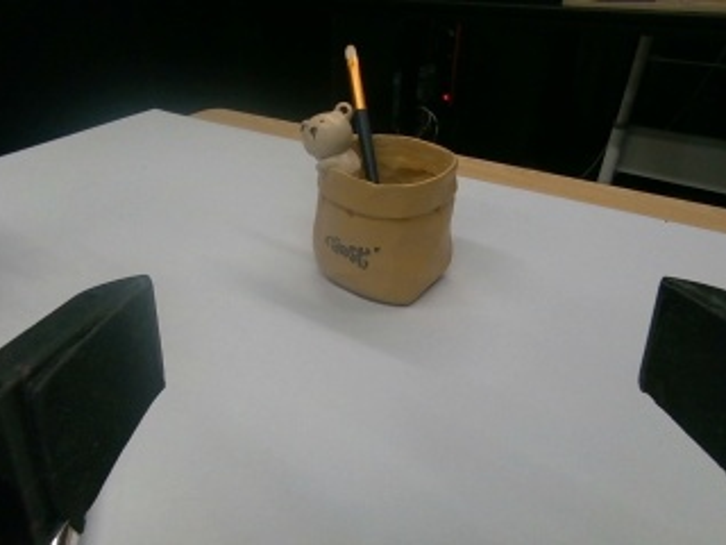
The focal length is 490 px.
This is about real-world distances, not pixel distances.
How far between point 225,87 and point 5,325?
4.138 feet

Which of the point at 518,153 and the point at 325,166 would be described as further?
the point at 518,153

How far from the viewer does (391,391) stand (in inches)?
9.21

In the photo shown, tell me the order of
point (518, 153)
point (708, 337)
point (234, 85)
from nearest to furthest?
point (708, 337), point (234, 85), point (518, 153)

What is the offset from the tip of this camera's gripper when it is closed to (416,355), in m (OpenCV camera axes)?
(0.020, 0.034, 0.142)

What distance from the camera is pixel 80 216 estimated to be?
1.294ft

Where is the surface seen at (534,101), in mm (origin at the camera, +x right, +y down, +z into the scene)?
(568, -568, 1639)

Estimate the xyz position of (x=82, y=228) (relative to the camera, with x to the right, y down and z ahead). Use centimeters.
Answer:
(-21.8, -3.4, 37.8)

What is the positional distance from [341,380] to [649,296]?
0.189 m

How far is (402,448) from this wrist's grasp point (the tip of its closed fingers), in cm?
11.6

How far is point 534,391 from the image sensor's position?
9.08 inches

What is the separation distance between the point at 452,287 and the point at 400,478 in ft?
0.443

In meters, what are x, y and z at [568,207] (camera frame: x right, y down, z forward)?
(0.160, -0.050, 0.386)

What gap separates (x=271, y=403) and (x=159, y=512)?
2.51 inches

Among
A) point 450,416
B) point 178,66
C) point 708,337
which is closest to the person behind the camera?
point 708,337

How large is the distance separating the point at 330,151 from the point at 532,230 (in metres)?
0.174

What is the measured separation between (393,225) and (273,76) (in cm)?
146.2

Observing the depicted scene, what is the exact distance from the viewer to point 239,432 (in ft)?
0.710

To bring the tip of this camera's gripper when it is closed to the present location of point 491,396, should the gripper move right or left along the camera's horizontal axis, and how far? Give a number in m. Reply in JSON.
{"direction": "right", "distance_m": 0.053}

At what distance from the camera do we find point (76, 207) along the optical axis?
40.8cm

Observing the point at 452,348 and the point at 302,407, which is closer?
the point at 302,407

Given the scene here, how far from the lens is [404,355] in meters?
0.254

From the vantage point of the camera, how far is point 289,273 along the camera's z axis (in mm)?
320

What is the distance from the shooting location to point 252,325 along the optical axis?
0.910 ft

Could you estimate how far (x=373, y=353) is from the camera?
25.6 cm

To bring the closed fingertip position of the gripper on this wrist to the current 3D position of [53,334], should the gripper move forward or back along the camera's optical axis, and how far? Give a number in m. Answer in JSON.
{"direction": "back", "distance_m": 0.044}

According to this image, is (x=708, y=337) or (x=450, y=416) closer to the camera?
(x=708, y=337)
